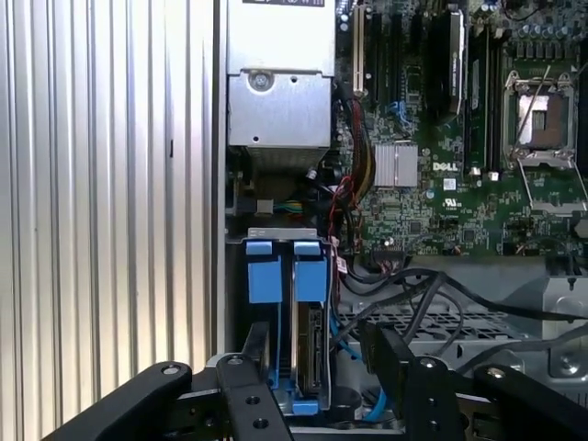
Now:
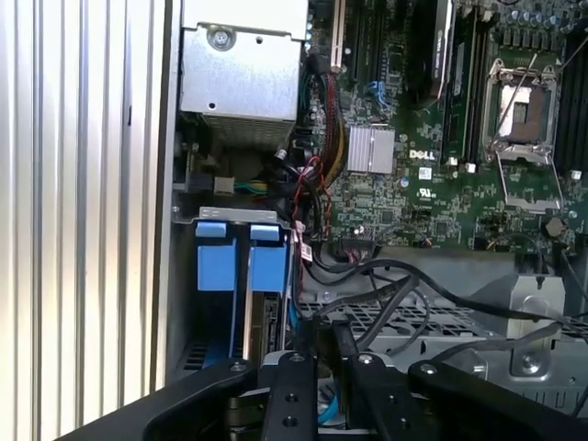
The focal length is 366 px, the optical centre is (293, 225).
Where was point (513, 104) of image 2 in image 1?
[531, 112]
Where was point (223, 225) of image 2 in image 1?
[269, 243]
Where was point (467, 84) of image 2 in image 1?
[484, 97]
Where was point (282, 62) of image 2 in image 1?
[315, 96]
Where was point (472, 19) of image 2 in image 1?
[485, 37]
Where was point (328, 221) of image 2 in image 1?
[360, 235]
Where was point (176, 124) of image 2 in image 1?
[226, 157]
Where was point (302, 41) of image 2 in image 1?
[331, 77]
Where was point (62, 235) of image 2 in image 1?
[115, 260]
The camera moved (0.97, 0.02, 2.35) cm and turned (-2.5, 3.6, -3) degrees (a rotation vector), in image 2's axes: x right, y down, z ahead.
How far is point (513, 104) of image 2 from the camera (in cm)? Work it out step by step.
Match in image 1: (531, 112)
Lens distortion: small
Corrected for the turn = (531, 112) rotated by (2.5, -3.6, 3) degrees = (508, 111)
Disparity in y = 111 - 104 = 7 px, too small to triangulate
Depth by eye ≈ 35.9 cm
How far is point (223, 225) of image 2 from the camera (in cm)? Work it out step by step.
Match in image 1: (269, 243)
Lens distortion: small
Corrected for the turn = (269, 243) rotated by (2.5, -3.6, 3) degrees = (245, 225)
Disparity in x = 245 - 223 = 22 px
Pixels from centre = 245 - 293 = -48 px
Depth = (focal length · move right - pixels from centre · move ahead) / disparity = (366 · 0.97 - (-48) · 2.35) / 22 = (355.02 - (-112.8)) / 22 = 467.82 / 22 = 21.3 cm
